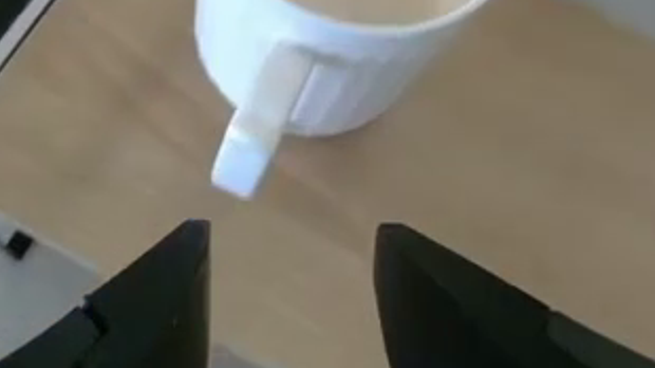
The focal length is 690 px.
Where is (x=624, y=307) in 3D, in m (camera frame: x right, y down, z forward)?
(0.106, 0.044, 0.268)

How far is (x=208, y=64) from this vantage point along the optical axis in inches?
8.98

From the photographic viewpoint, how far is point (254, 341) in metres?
0.23

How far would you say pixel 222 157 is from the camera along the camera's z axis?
0.18 m

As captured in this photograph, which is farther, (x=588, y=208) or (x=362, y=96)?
(x=588, y=208)

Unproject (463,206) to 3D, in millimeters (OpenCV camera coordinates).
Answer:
(49, 8, 264)

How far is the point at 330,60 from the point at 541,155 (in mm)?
127

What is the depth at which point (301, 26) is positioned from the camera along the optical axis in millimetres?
171

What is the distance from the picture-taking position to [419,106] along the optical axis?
0.893ft

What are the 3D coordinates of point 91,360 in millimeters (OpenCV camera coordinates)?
(-22, 16, 62)

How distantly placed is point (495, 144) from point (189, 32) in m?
0.13

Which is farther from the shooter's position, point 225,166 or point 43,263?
point 43,263

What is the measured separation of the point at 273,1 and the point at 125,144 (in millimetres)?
98

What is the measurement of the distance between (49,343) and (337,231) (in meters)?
0.19

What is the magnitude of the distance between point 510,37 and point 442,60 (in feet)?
0.11

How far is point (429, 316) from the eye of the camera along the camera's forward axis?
0.287 feet

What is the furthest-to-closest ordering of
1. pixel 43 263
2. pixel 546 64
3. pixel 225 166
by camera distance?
pixel 43 263 → pixel 546 64 → pixel 225 166

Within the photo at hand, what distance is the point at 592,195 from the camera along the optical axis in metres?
0.28

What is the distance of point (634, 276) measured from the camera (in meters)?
0.27

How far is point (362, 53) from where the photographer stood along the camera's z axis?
0.590ft

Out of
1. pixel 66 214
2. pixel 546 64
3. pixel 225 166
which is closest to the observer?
pixel 225 166

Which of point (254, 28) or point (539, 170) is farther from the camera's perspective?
point (539, 170)
